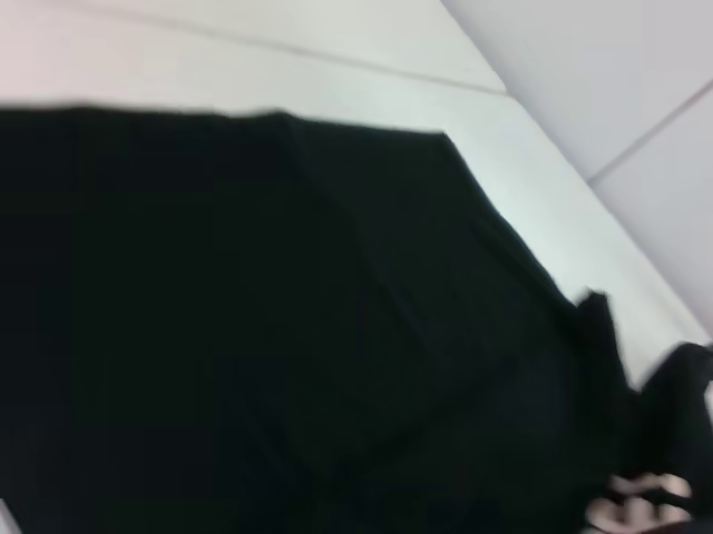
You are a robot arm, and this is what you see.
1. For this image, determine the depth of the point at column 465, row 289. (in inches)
20.5 in.
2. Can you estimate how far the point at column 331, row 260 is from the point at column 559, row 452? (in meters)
0.205 m.
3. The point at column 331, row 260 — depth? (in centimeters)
43.4 cm.
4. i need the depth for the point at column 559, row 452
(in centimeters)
46.6 cm.
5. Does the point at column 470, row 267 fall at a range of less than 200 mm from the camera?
Nope.
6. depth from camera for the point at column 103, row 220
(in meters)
0.331 m.
